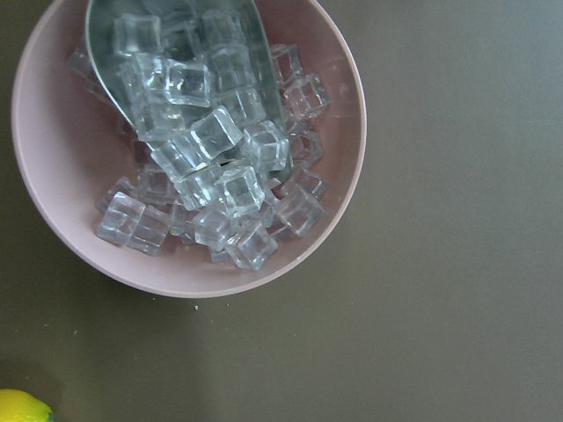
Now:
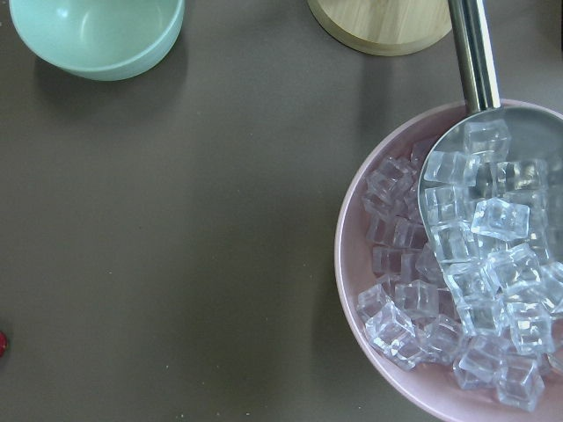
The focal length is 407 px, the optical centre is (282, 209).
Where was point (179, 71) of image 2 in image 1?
out of view
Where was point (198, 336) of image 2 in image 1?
out of view
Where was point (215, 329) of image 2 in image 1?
out of view
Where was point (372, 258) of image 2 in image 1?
[130, 150]
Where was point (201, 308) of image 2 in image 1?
out of view
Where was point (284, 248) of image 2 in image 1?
hidden
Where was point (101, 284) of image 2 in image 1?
out of view
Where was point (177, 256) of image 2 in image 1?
out of view
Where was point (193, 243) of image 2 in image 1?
out of view
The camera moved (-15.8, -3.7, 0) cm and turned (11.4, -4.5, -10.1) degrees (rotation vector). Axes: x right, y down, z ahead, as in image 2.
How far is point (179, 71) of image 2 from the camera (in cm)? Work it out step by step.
Match in image 1: out of view, so can't triangulate
Depth ≈ 36.7 cm
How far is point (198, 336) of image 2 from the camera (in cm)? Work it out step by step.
Match in image 1: out of view, so can't triangulate
Depth ≈ 33.3 cm
